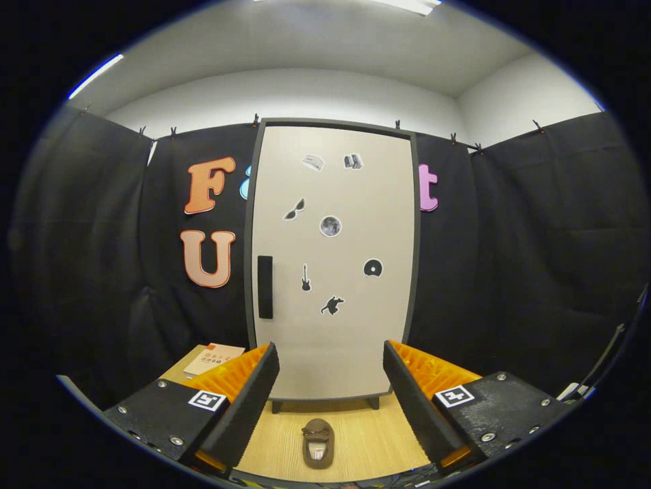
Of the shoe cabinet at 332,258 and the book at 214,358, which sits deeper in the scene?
Farther: the book

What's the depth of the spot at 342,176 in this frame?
0.442 m from the camera.

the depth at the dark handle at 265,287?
I'd estimate 0.399 m.

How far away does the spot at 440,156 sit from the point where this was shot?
Around 1.107 m.

